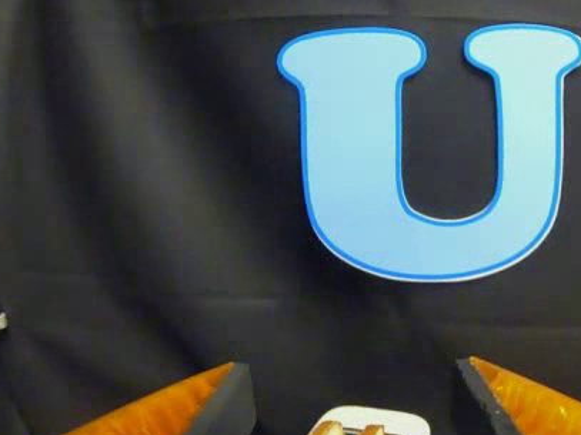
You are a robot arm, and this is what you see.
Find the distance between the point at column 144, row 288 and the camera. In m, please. It's roughly 0.575 m from the lens.
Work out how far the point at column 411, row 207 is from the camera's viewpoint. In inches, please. 17.8 in, roughly.
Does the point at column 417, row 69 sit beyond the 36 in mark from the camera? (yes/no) No
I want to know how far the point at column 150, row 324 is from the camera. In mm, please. That's 587 mm.
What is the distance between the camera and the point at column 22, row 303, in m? Its depth is about 0.628 m.
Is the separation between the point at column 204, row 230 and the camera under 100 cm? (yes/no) Yes
